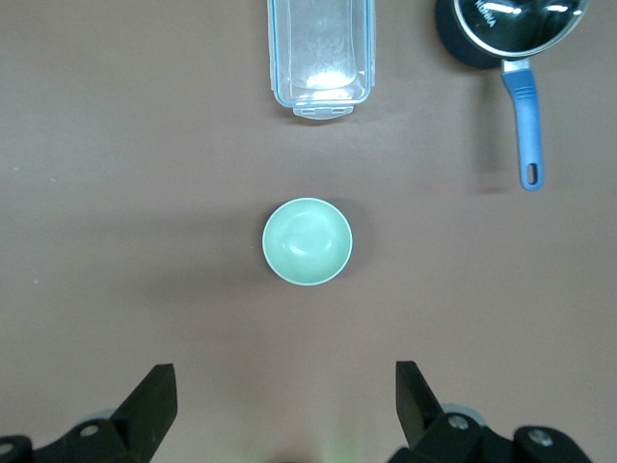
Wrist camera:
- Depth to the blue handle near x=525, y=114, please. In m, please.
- 0.485 m
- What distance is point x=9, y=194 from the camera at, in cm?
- 59.4 cm
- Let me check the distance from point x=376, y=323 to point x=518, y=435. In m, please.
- 0.547 m
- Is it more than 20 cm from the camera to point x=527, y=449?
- No
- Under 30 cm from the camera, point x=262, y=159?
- No
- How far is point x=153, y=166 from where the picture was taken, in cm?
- 58.3 cm
